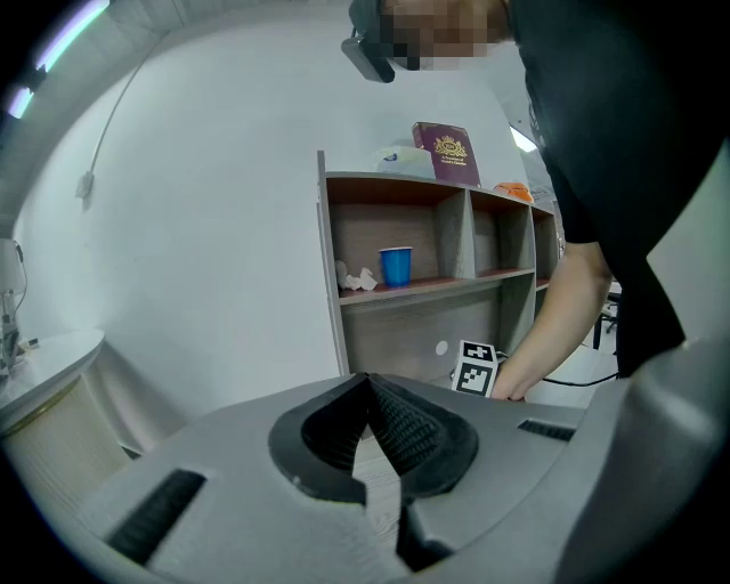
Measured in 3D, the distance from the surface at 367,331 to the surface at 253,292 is 30.2 cm.
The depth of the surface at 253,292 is 37.3 cm.
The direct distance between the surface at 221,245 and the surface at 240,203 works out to 11.3 cm.
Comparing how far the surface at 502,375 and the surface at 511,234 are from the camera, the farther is the surface at 511,234.
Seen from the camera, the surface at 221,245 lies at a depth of 34.4 cm.
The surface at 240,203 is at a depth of 34.3 cm.
